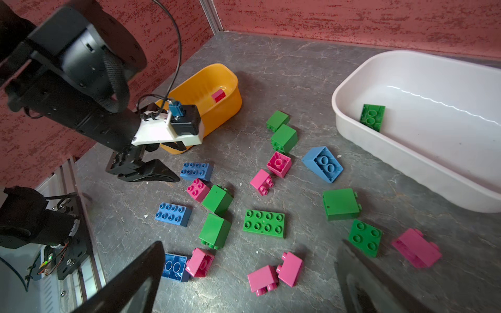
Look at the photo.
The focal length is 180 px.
**Question:** Is the pink brick near [420, 251] neither right of the centre nor in the exact middle of the photo?
**Answer:** no

**Question:** Which of the image's two halves, left or right, should you print if you want the small green brick near [366, 235] in the print?
**Answer:** right

